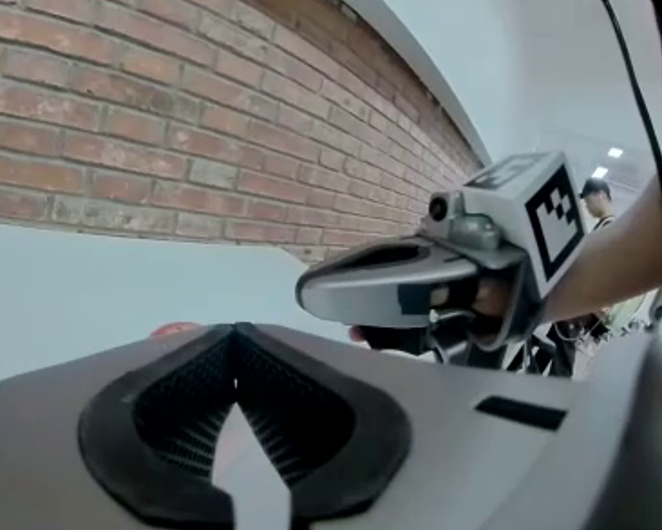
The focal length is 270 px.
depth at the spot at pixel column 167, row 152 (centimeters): 41.7
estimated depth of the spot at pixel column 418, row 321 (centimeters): 16.4
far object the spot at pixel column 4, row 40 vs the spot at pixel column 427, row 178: spot at pixel column 427, row 178
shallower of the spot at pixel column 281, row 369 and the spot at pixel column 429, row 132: spot at pixel column 281, row 369
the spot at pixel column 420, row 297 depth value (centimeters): 15.9
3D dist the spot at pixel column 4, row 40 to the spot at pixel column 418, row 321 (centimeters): 61.5
